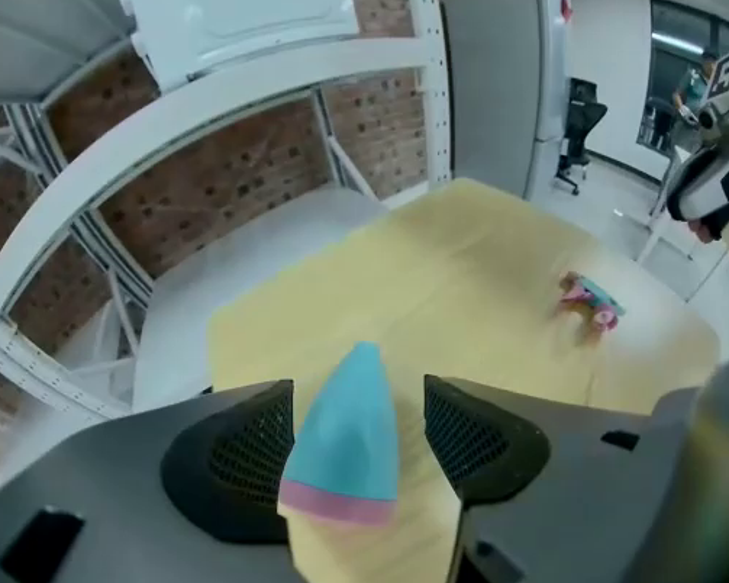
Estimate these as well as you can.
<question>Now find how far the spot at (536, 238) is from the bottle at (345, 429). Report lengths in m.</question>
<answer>0.385 m or so.</answer>
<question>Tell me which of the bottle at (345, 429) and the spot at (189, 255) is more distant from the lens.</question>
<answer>Probably the spot at (189, 255).</answer>
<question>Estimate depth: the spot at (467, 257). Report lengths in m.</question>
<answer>Looks like 0.312 m.</answer>
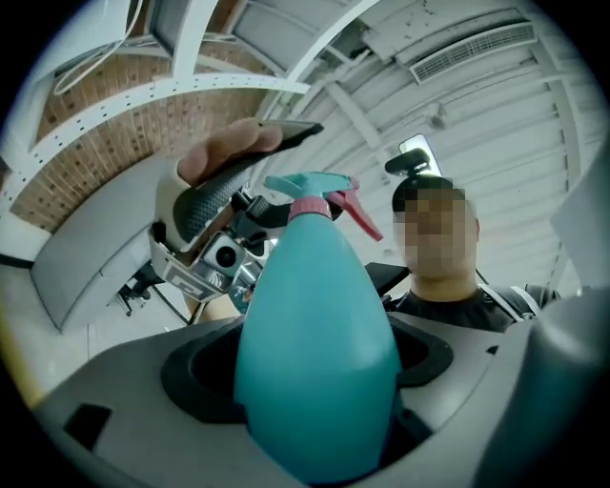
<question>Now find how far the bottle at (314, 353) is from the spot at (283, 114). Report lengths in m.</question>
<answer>1.695 m or so.</answer>
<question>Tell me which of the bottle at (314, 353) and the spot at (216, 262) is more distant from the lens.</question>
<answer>Probably the spot at (216, 262).</answer>
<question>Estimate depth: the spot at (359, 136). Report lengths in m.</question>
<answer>Looks like 1.253 m.</answer>
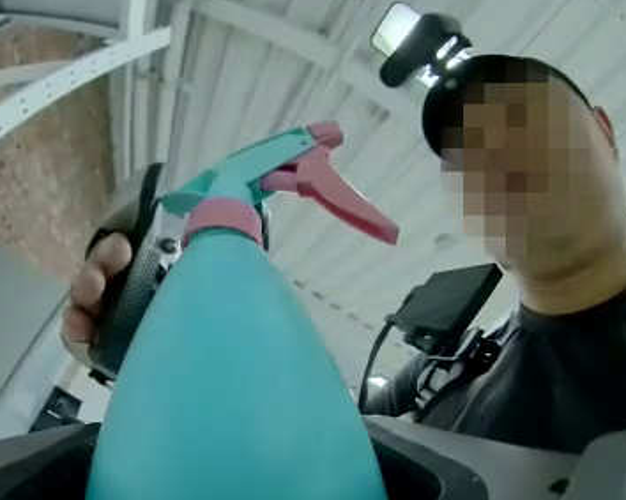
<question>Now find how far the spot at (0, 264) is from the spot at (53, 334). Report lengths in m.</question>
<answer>0.425 m or so.</answer>
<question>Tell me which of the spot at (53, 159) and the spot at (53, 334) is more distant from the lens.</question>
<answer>Probably the spot at (53, 159).</answer>
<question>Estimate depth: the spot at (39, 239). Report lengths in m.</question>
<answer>Looks like 1.090 m.</answer>
